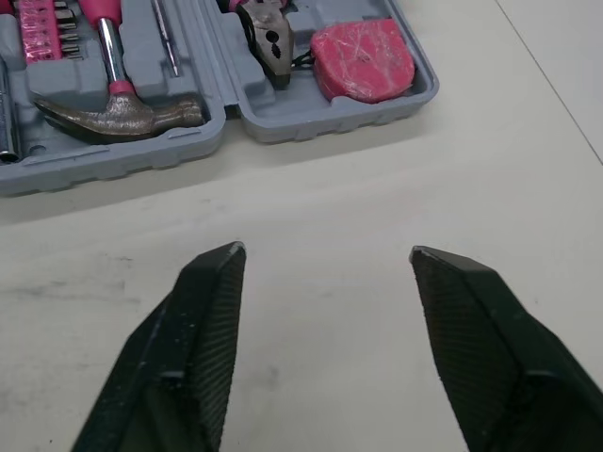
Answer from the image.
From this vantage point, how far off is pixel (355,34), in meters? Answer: about 0.218 meters
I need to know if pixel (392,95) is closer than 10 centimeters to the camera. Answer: nope
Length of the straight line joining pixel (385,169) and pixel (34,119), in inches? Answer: about 7.1 inches
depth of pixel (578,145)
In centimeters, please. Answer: about 24.3 centimeters
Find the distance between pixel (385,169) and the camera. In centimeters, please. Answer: about 21.0 centimeters
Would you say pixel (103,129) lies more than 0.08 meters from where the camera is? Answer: yep
